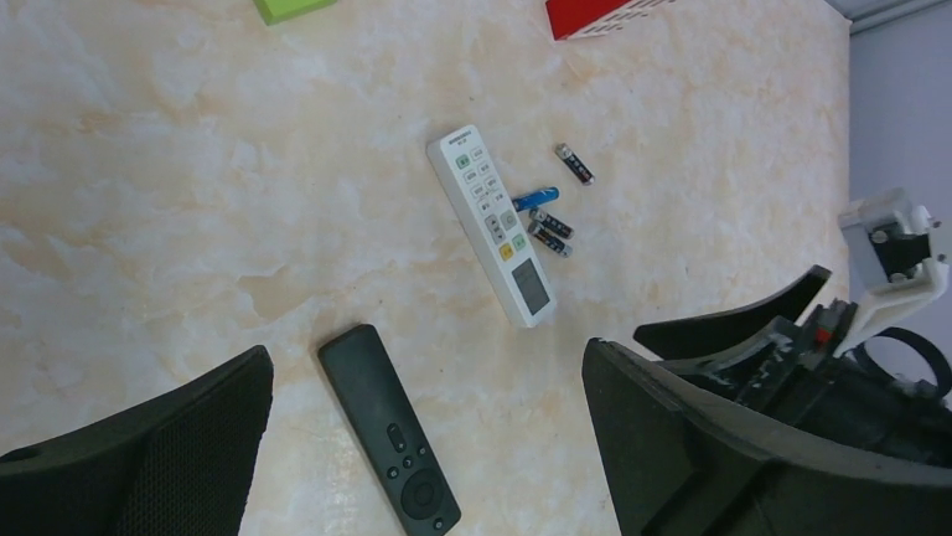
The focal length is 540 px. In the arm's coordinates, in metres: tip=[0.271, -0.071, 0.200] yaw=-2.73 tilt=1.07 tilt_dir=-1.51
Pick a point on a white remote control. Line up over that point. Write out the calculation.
White remote control: at (460, 160)
Spot straight below the gripper: (262, 345)
Error right in the picture ≈ 0.121 m
Error up in the picture ≈ 0.125 m
Picture right, in the arm's axes = (cos(yaw), sin(yaw)) = (cos(-2.73), sin(-2.73)) = (-0.916, -0.400)
Picture up, in the arm's axes = (-sin(yaw), cos(yaw)) = (0.400, -0.916)
Move = error right × picture right + error up × picture up = 0.121 × (-0.916, -0.400) + 0.125 × (0.400, -0.916) = (-0.061, -0.163) m
Target = tip + move = (0.271, -0.071) + (-0.061, -0.163) = (0.210, -0.234) m
Distance to move = √((-0.061)² + (-0.163)²) = 0.174 m
Lined up already (within 0.02 m)? 0.174 ≥ 0.02, so no
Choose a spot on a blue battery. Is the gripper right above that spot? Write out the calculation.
Blue battery: at (541, 197)
Spot straight below the gripper: (262, 345)
Error right in the picture ≈ 0.203 m
Error up in the picture ≈ 0.113 m
Picture right, in the arm's axes = (cos(yaw), sin(yaw)) = (cos(-2.73), sin(-2.73)) = (-0.916, -0.400)
Picture up, in the arm's axes = (-sin(yaw), cos(yaw)) = (0.400, -0.916)
Move = error right × picture right + error up × picture up = 0.203 × (-0.916, -0.400) + 0.113 × (0.400, -0.916) = (-0.141, -0.185) m
Target = tip + move = (0.271, -0.071) + (-0.141, -0.185) = (0.130, -0.256) m
Distance to move = √((-0.141)² + (-0.185)²) = 0.233 m
Lined up (within 0.02 m)? 0.233 ≥ 0.02, so no
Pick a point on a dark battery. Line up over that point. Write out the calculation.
Dark battery: at (563, 149)
Spot straight below the gripper: (262, 345)
Error right in the picture ≈ 0.230 m
Error up in the picture ≈ 0.157 m
Picture right, in the arm's axes = (cos(yaw), sin(yaw)) = (cos(-2.73), sin(-2.73)) = (-0.916, -0.400)
Picture up, in the arm's axes = (-sin(yaw), cos(yaw)) = (0.400, -0.916)
Move = error right × picture right + error up × picture up = 0.230 × (-0.916, -0.400) + 0.157 × (0.400, -0.916) = (-0.148, -0.236) m
Target = tip + move = (0.271, -0.071) + (-0.148, -0.236) = (0.123, -0.307) m
Distance to move = √((-0.148)² + (-0.236)²) = 0.279 m
Lined up already (within 0.02 m)? 0.279 ≥ 0.02, so no
